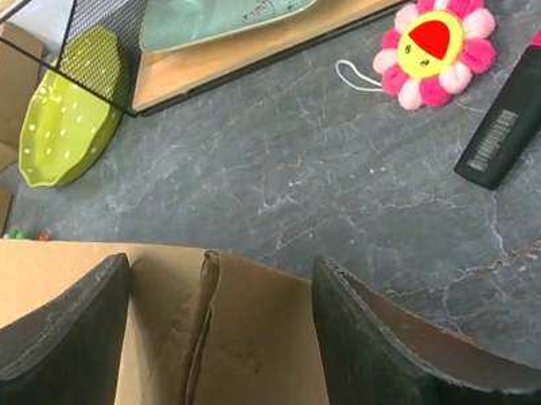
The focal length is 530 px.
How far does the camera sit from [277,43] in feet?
1.288

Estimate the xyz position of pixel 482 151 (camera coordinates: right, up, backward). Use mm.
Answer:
(106, 26, -272)

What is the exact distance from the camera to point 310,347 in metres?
0.152

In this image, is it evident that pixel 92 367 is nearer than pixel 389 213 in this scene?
Yes

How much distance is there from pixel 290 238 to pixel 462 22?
0.532 ft

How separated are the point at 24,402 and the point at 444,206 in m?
0.254

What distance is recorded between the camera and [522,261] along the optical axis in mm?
256

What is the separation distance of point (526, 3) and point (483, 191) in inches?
4.32

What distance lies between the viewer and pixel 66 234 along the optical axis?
52.5 cm

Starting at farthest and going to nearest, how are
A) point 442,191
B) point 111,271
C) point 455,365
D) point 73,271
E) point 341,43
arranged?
point 341,43 > point 442,191 > point 73,271 > point 111,271 > point 455,365

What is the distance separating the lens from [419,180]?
30.3 centimetres

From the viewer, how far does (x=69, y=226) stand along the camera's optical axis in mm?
526

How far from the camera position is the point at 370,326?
9.6 centimetres

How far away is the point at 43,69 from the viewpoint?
2.325ft

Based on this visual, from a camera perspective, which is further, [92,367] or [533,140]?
[533,140]

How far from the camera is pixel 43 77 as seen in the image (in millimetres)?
700

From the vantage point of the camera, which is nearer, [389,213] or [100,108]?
[389,213]

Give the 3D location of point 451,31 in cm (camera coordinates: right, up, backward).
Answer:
(9.9, 9.5, -29.7)

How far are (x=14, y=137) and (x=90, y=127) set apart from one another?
6.81 inches

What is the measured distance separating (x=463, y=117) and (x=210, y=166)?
19.6 centimetres

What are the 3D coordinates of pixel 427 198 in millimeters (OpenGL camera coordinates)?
(85, 2, -296)

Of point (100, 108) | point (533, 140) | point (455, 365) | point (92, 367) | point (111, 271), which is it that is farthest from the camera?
point (100, 108)

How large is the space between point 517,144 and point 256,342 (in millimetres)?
190
